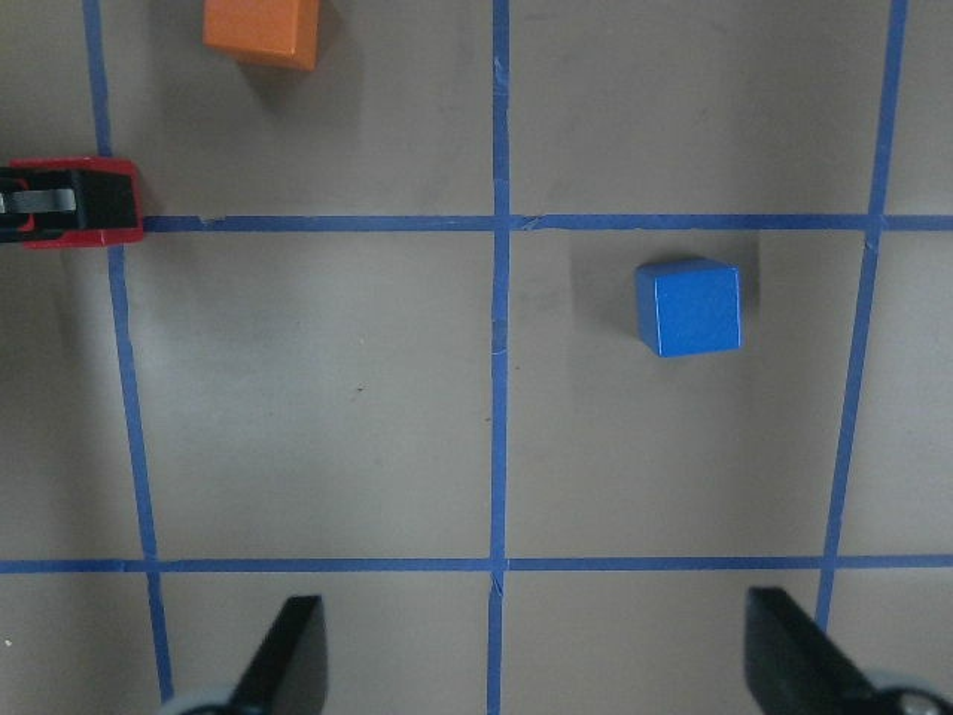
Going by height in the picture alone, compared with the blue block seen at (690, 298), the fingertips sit lower.
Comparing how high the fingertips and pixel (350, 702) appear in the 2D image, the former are higher.
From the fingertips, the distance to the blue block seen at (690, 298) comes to 28.2 cm.
